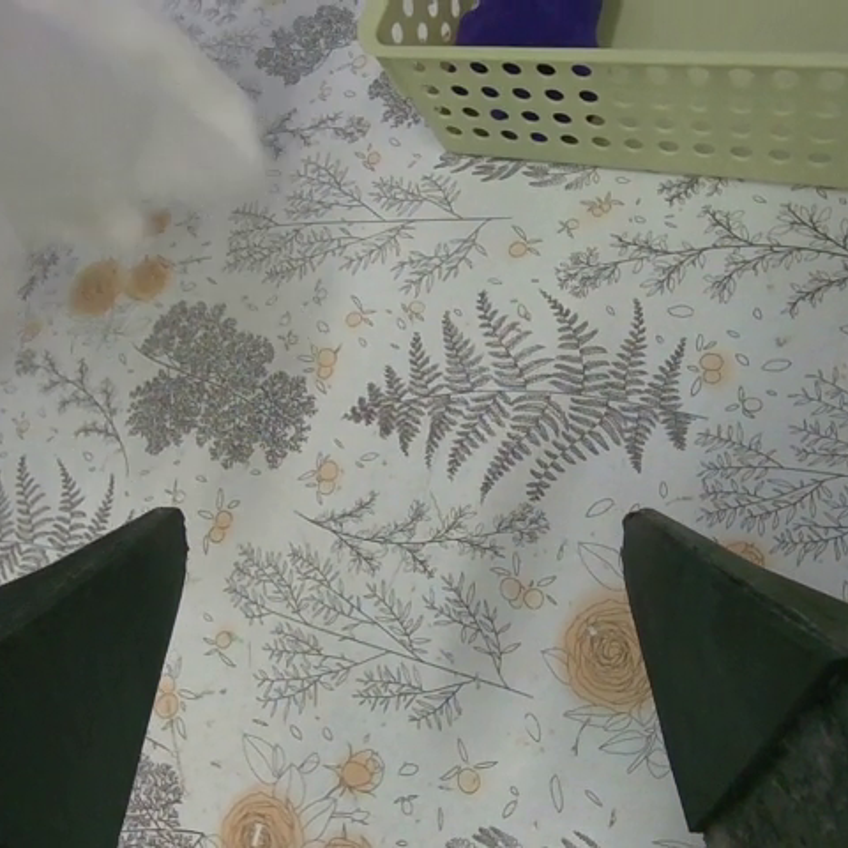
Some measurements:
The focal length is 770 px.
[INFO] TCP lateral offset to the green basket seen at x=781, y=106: 13.7 cm to the right
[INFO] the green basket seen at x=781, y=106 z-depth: 27.9 cm
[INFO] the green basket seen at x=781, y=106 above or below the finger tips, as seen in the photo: above
